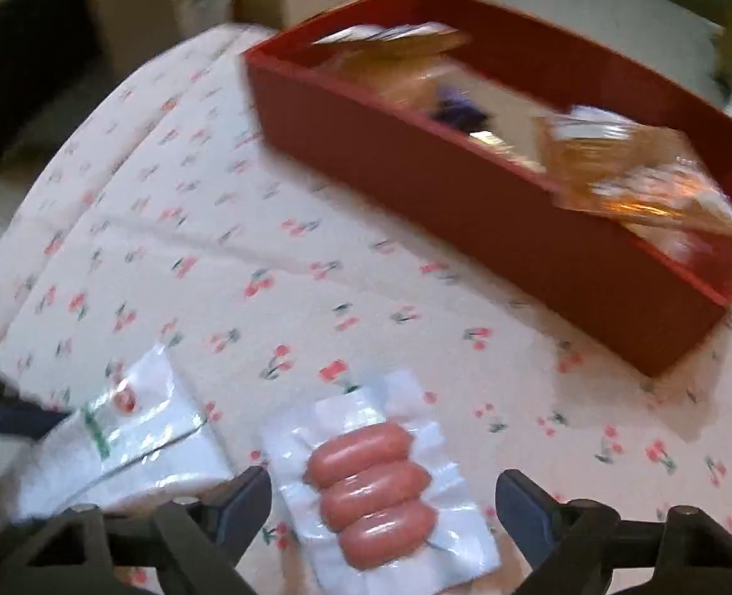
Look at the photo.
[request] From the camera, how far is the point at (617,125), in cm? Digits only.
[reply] 21.5
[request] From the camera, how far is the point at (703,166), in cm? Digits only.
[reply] 27.2
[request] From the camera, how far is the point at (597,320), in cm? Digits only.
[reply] 20.9
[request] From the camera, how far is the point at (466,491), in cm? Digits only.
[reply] 15.5
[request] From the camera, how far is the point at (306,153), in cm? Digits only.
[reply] 28.3
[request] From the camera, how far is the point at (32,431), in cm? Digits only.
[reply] 16.1
